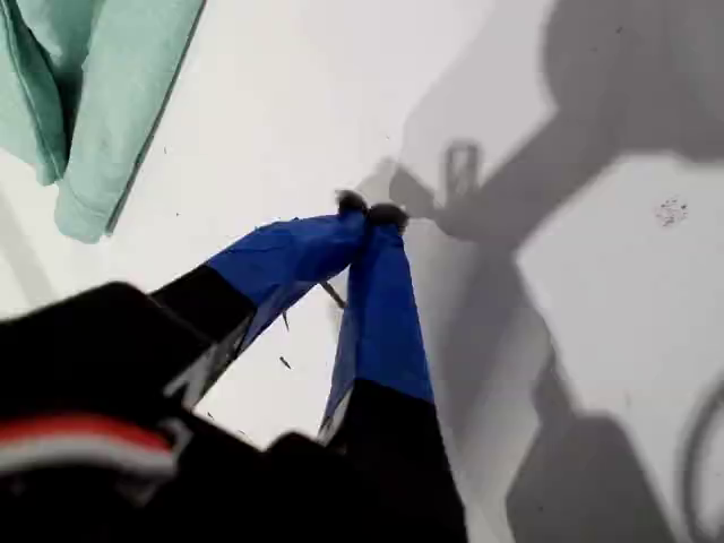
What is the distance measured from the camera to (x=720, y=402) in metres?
0.131

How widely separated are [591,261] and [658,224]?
0.70 inches

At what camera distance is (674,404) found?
138 millimetres

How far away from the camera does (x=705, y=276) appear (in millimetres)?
128

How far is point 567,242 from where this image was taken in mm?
144

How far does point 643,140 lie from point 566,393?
0.224 ft

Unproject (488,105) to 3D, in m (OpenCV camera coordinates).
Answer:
(0.035, -0.044, 0.149)

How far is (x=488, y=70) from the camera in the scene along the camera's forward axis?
0.147 metres

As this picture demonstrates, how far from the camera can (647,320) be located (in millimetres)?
137

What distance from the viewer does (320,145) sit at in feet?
0.604

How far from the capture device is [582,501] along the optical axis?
0.157 metres

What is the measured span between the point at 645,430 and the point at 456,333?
55 millimetres

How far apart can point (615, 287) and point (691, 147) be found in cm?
3.7

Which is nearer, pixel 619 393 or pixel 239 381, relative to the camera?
pixel 619 393

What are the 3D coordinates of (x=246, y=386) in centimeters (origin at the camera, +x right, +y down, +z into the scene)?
(-4.7, 4.8, 23.3)

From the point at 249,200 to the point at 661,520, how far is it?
0.164 m

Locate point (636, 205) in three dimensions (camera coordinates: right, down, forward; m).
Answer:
(0.066, -0.016, 0.133)

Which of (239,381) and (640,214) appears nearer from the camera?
(640,214)

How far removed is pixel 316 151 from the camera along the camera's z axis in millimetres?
186

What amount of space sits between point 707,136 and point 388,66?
8.5cm
